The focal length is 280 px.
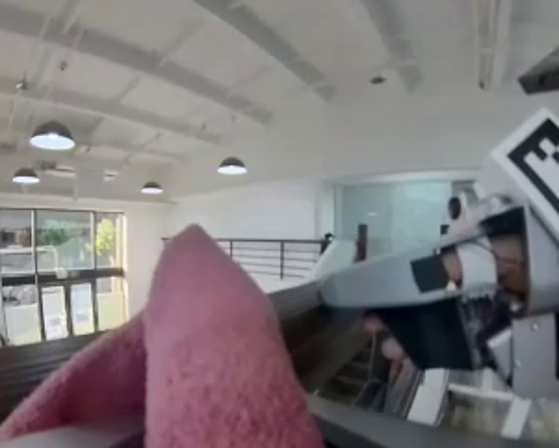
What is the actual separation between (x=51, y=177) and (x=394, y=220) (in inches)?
317.88

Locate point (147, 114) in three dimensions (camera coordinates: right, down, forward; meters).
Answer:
(-2.505, -2.206, 4.940)

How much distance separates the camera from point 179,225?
7683mm

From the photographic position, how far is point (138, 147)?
611.9cm

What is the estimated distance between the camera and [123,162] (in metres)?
6.221

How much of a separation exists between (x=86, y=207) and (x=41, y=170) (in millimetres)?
2037

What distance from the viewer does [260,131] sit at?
601.7 cm

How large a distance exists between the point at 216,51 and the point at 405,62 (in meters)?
2.622

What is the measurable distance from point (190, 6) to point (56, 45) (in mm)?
1715

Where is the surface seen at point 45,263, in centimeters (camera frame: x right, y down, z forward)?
(-573.7, 87.0, 540.2)

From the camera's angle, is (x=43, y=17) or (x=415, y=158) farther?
(x=415, y=158)

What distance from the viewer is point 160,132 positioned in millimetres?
5788

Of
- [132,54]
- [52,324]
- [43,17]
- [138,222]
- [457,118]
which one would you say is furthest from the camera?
[138,222]

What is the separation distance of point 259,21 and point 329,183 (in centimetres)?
408.4

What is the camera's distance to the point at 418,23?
2897 mm

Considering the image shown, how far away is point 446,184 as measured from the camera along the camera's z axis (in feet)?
18.839

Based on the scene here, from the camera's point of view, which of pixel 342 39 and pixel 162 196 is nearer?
pixel 342 39

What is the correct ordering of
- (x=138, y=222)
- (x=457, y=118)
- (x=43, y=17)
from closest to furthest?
(x=43, y=17), (x=457, y=118), (x=138, y=222)

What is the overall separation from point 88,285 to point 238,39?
6875 millimetres

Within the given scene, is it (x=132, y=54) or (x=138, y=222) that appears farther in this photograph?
(x=138, y=222)

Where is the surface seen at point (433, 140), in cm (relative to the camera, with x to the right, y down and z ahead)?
(251.1, -136.9, 432.7)

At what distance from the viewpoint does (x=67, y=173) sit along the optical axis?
4821 mm

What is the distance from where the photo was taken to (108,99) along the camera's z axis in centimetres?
421.1
